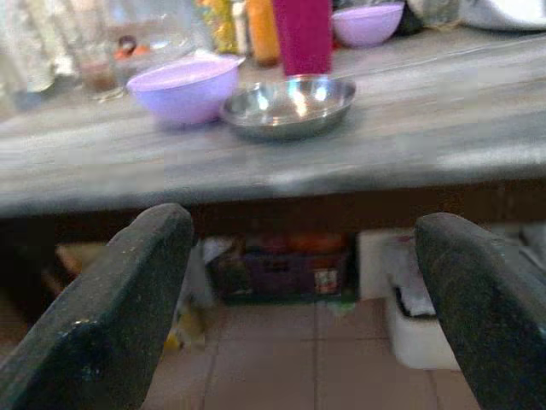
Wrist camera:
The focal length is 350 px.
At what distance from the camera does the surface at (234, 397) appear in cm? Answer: 85.8 centimeters
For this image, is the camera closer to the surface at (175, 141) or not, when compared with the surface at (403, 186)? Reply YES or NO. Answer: NO
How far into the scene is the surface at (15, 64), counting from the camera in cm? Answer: 91.6 centimeters
